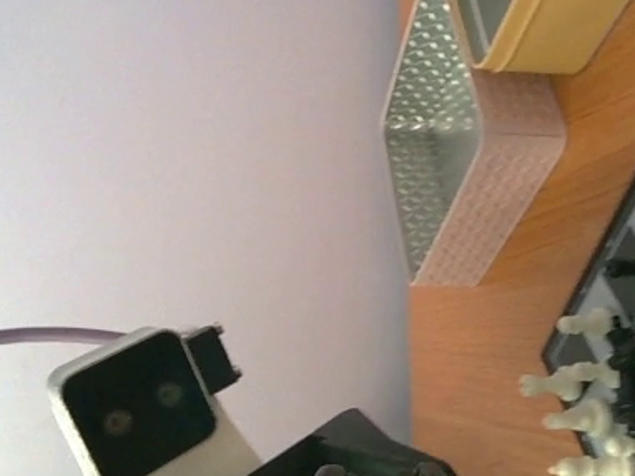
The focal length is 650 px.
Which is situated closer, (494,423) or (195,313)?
(494,423)

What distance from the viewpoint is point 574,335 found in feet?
1.047

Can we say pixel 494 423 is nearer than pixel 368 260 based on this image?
Yes

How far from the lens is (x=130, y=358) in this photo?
21.6 centimetres

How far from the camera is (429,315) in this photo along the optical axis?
0.592m

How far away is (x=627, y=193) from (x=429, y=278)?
201mm

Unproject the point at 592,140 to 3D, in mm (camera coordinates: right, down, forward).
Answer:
(145, -51, 334)

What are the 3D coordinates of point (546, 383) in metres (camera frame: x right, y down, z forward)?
(0.114, 0.073, 0.313)

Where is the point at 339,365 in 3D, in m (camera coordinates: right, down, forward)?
(0.025, 0.138, 0.702)

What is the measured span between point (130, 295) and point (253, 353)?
0.458 ft

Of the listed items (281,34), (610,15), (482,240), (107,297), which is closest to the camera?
(610,15)

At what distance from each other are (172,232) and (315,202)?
155 millimetres

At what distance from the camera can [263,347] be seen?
0.695 m

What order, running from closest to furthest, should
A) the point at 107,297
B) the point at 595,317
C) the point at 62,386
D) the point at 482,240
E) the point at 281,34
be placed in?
the point at 62,386 < the point at 595,317 < the point at 482,240 < the point at 107,297 < the point at 281,34

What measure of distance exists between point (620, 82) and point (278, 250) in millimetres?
452

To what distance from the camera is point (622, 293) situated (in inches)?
11.05

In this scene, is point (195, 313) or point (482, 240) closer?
point (482, 240)

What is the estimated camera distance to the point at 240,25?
74.1cm

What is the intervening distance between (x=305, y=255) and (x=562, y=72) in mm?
409

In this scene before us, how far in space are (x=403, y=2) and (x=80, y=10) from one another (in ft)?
1.120

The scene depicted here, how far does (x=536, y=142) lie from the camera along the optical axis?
0.358 meters

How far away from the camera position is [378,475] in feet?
0.600

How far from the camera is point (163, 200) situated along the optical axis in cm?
70.3
